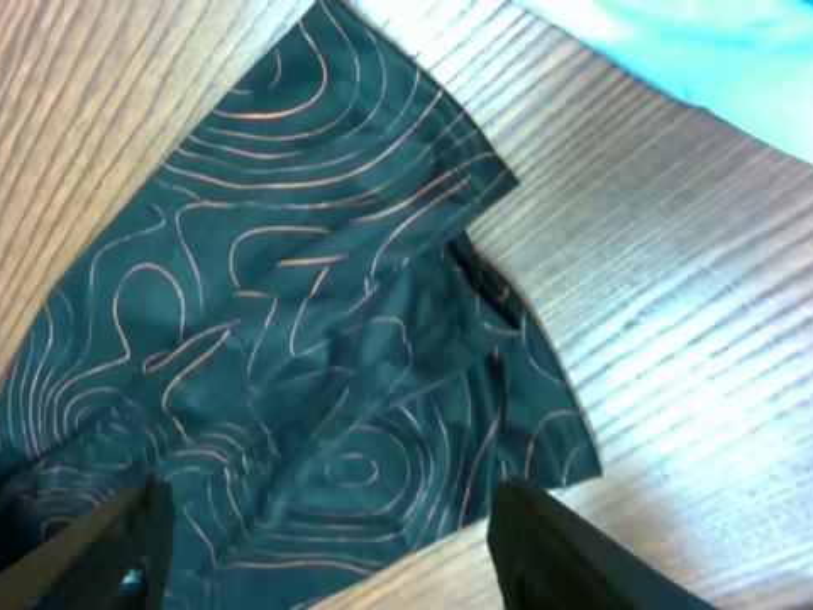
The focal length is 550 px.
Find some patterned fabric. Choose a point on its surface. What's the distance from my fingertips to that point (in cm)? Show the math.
Where the fingertips would meet: at (329, 504), depth ≈ 9.5 cm
Patterned fabric: at (285, 356), depth ≈ 27.7 cm
Forward = object depth - fingertip depth = 27.7 - 9.5 = 18.2 cm
Right of the fingertips ≈ -2.2 cm
Down from the fingertips ≈ -0.8 cm
Total distance = √(forward² + right² + down²) = √(18.2² + (-2.2)² + (-0.8)²) = 18.3 cm
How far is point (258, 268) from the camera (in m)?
0.27
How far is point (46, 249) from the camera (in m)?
0.31
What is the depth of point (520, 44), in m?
0.21
